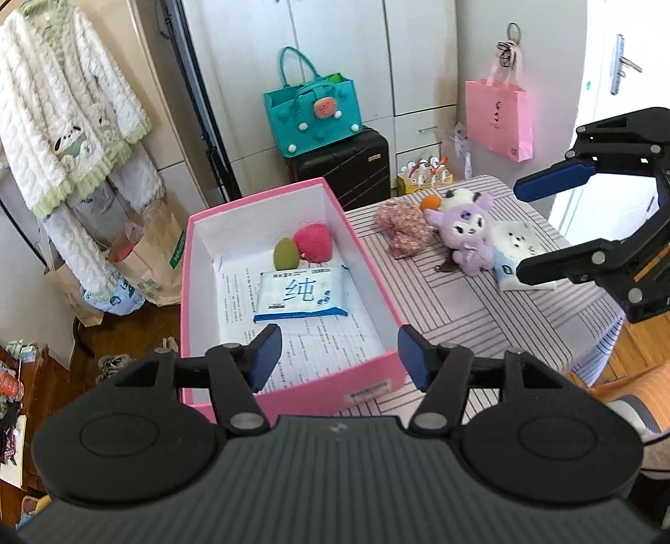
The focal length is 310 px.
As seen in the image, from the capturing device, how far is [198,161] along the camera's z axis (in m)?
1.228

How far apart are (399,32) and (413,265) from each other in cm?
102.3

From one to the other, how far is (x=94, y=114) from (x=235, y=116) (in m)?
0.509

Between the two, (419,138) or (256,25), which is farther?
(419,138)

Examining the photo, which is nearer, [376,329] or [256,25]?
[376,329]

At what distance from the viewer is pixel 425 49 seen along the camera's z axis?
103.1 cm

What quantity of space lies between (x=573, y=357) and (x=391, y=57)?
1.162m

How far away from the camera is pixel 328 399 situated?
0.268 metres

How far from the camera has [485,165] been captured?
1216 mm

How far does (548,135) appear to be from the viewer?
2.676 ft

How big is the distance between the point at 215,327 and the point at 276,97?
849 millimetres

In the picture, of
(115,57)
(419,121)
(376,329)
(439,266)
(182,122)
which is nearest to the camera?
(376,329)

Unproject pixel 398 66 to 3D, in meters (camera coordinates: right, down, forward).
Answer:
(0.241, -0.758, 1.055)

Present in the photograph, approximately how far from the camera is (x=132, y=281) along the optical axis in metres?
0.962

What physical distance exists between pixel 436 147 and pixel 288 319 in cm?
128.7

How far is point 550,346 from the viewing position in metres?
0.320

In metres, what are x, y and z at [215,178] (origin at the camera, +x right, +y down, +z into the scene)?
(-0.572, -0.376, 1.360)

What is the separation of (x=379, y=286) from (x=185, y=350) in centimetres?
19.7

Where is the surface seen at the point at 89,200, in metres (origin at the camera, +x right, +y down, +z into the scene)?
(-1.028, -0.240, 0.981)

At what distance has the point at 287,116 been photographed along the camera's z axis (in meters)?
0.881

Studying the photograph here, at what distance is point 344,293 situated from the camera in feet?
1.359

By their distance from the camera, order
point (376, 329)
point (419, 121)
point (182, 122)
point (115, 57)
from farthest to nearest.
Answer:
point (419, 121)
point (182, 122)
point (115, 57)
point (376, 329)
